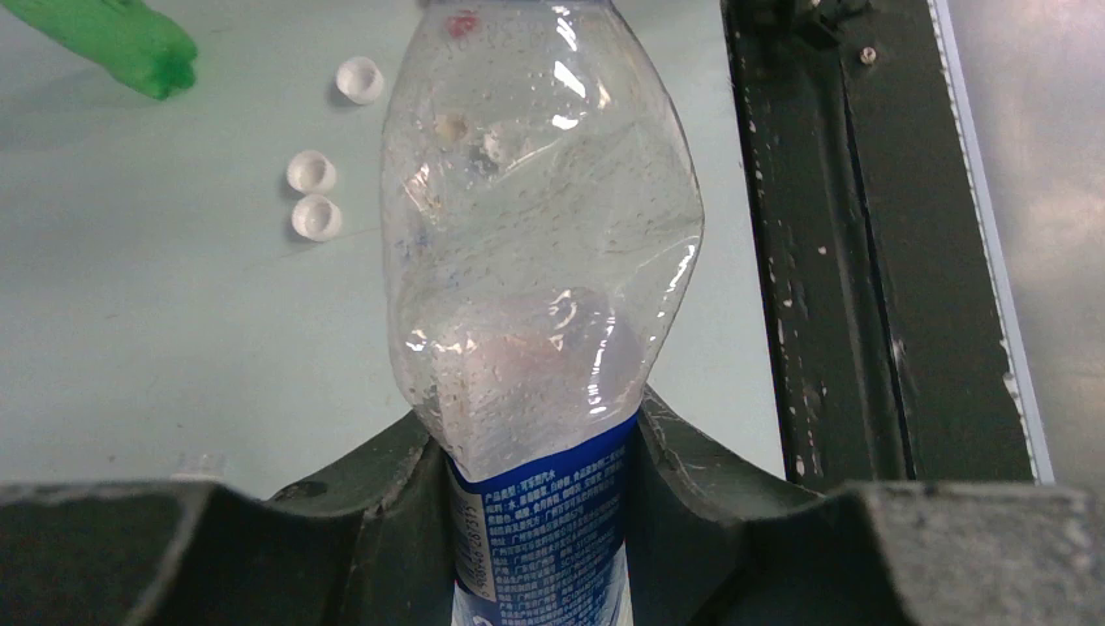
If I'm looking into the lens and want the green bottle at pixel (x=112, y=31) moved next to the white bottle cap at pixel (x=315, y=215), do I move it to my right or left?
left
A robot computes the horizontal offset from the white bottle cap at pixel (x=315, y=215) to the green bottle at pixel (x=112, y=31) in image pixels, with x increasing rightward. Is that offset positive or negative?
negative
